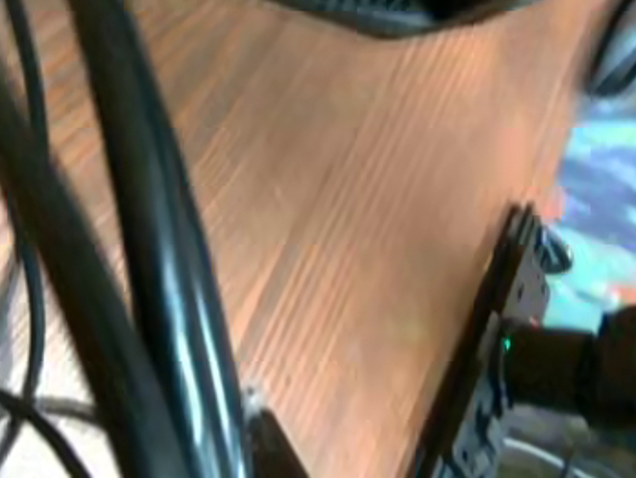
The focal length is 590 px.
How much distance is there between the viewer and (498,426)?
461 millimetres

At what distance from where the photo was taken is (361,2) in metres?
0.14

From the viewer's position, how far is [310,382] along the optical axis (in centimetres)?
35.2

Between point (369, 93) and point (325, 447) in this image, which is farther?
point (369, 93)

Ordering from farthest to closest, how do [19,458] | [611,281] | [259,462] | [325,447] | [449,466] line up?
[611,281]
[449,466]
[325,447]
[19,458]
[259,462]

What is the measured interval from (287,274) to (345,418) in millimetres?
106

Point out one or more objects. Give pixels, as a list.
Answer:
- gripped cords (177, 332)

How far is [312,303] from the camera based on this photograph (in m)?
0.35

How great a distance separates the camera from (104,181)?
0.24m

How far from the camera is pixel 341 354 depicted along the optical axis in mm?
375

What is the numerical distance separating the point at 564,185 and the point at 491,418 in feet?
2.42

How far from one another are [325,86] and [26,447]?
9.96 inches

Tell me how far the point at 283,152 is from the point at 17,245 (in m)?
0.16

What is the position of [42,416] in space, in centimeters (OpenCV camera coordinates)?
(-10.9, 7.1, 22.4)

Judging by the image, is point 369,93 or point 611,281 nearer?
point 369,93

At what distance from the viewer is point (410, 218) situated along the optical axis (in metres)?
0.44

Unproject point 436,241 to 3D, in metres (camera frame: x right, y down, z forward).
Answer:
(0.088, 0.002, 0.466)

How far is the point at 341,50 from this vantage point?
37.4cm
